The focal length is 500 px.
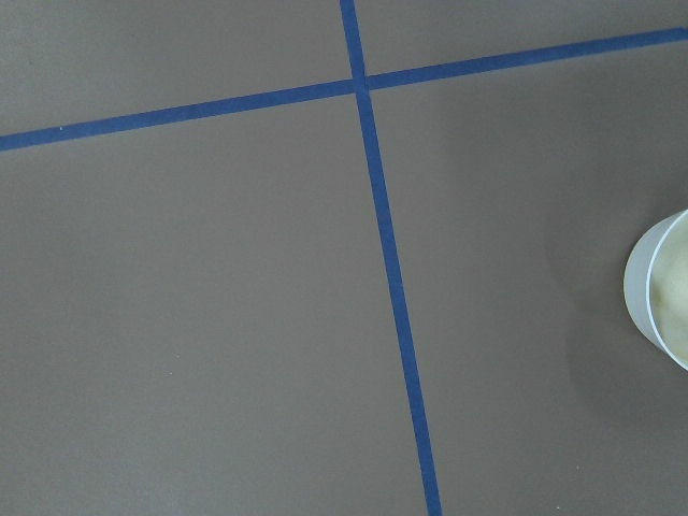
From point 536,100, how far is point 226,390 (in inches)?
11.54

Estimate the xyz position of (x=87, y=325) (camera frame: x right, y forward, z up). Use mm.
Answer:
(-174, 338, -43)

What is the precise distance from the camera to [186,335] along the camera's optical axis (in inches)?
13.42

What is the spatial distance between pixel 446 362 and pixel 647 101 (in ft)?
0.76

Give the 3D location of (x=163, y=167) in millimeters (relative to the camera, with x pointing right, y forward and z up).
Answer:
(-122, 338, 63)

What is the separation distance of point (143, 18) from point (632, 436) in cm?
44.5

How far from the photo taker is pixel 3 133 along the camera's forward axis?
0.33m

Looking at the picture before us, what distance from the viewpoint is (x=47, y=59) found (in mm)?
334

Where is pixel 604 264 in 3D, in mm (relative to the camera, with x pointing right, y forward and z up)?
(182, 350, -3)

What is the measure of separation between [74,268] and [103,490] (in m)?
0.15

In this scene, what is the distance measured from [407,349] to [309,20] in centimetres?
23.5

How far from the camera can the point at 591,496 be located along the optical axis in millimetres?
353

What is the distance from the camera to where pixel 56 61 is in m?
0.33

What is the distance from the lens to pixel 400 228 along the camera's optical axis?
345 mm

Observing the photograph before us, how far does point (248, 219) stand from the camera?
34.1 cm

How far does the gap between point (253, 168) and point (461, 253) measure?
0.507 ft

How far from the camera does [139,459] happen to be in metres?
0.34

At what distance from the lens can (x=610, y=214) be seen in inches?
13.76
